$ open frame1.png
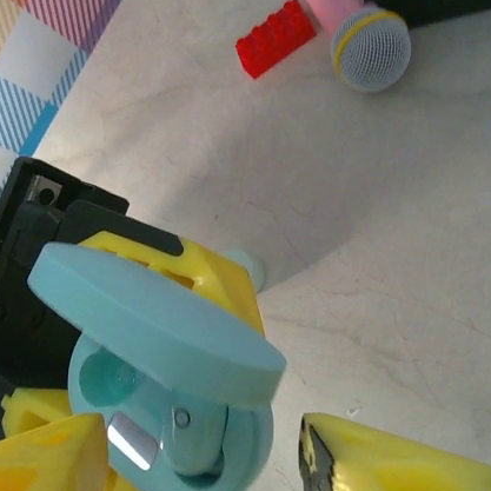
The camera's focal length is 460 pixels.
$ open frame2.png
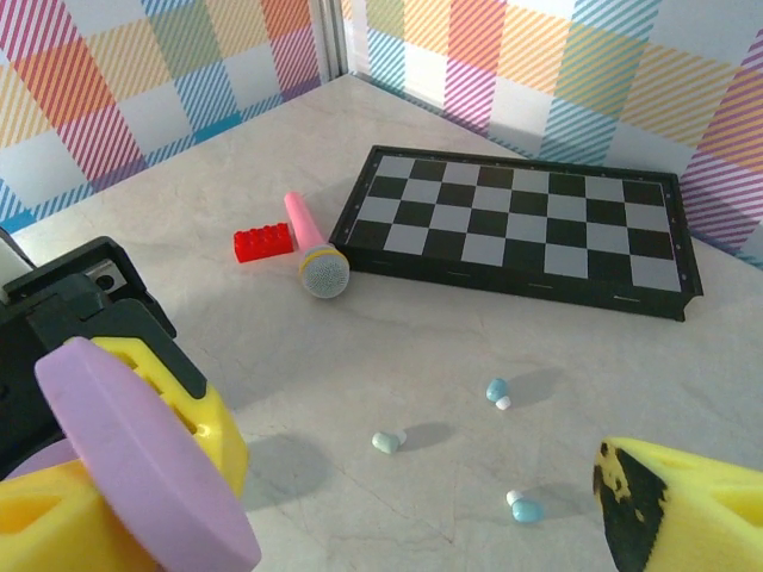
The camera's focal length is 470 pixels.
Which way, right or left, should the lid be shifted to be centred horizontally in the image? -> right
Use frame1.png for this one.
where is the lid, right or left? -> left
